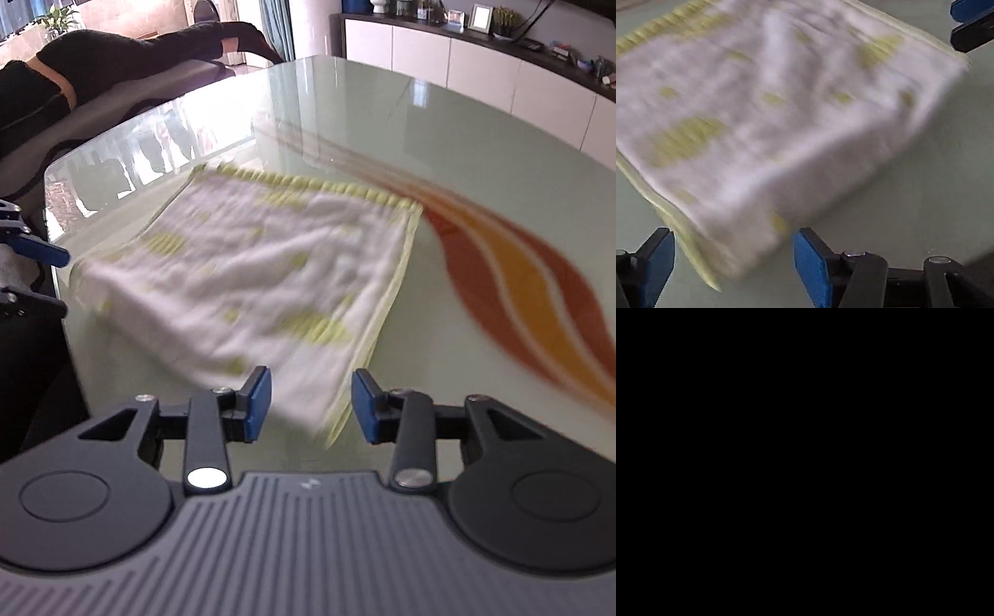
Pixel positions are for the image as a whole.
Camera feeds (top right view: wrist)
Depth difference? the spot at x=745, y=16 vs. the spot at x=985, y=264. 3.9 in
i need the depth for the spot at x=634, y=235 8.2 in
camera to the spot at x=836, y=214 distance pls 9.1 in
